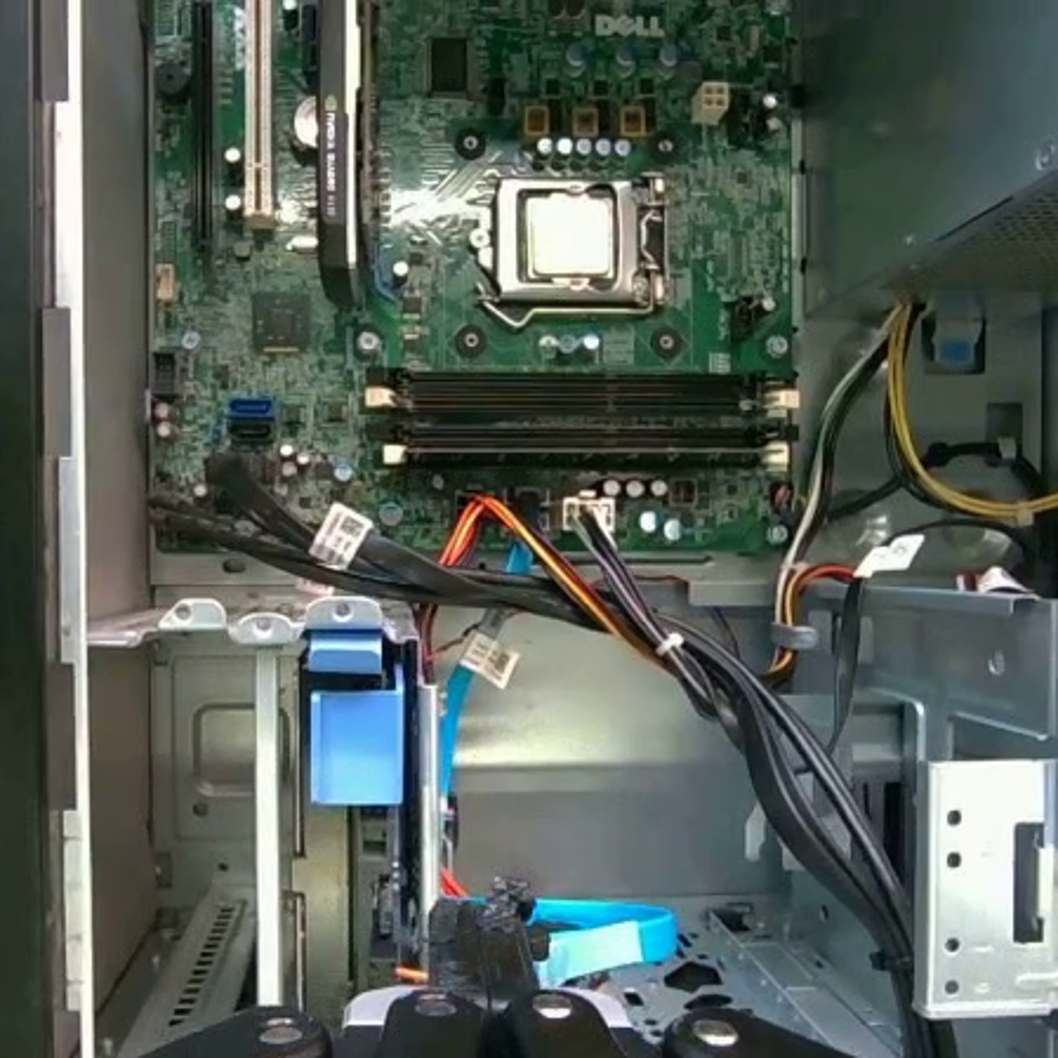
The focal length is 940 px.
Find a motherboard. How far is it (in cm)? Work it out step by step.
Position in the image: (474, 236)
Edge pixels: (156, 275), (790, 275)
Size in the image = 790 − 156 = 634 px
Real size ≈ 24.2 cm
Depth = focal length × real size ÷ size in the image = 940 × 24.2 ÷ 634 = 35.9 cm
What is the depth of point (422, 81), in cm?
35.2
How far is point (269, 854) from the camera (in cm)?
21.6
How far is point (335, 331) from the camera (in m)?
0.35
